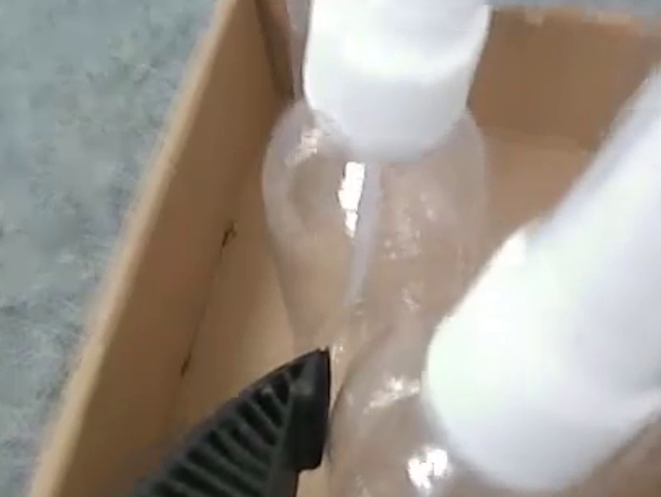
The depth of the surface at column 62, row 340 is 213 mm.
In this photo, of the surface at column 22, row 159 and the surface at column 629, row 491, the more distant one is the surface at column 22, row 159.
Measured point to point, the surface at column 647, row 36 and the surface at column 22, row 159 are 192 mm apart.
